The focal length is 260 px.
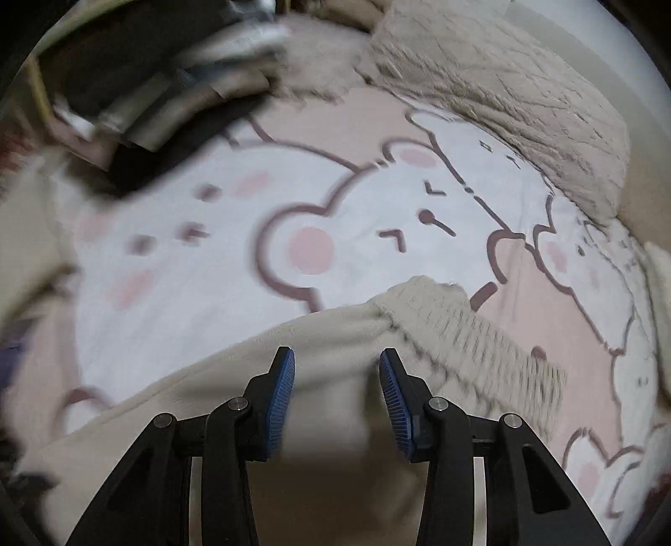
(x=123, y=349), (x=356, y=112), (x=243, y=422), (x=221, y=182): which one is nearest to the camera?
(x=243, y=422)

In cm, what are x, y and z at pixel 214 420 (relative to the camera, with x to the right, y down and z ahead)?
(-3.7, 4.0, 6.5)

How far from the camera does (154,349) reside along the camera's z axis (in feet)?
0.533

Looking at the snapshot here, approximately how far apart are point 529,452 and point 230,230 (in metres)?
0.257

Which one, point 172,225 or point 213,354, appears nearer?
point 213,354

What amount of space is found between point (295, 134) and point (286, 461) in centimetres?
36.5

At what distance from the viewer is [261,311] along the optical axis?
0.618 feet

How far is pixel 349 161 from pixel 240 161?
134mm

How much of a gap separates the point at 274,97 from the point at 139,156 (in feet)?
0.886

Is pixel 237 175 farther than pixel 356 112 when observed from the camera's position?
No

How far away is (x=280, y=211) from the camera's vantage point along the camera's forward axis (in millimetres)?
239

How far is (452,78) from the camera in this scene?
363 millimetres

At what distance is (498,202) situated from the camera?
27.7cm

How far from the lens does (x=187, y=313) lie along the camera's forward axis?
18.1 centimetres

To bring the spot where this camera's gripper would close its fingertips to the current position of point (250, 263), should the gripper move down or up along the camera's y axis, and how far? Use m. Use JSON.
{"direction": "up", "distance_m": 0.057}

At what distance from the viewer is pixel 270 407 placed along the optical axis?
7.7 centimetres

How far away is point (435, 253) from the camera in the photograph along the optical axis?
0.227 m

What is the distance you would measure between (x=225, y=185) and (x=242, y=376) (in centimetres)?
21.4

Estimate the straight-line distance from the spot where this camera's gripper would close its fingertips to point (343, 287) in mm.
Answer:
83

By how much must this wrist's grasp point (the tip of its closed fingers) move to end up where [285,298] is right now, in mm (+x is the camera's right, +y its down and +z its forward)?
(-41, -29, 66)

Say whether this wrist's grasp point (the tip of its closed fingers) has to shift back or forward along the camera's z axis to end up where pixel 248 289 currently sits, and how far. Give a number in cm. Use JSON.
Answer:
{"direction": "forward", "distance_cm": 6.7}

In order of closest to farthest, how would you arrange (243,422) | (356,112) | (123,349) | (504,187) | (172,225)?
(243,422) → (123,349) → (172,225) → (504,187) → (356,112)

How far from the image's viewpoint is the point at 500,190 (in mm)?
291

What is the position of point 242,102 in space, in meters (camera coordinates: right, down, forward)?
(-0.164, -0.320, 0.339)

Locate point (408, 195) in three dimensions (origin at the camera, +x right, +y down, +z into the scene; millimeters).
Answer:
(77, -102, 263)

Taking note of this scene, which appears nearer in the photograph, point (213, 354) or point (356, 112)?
point (213, 354)

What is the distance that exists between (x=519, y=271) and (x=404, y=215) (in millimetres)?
139
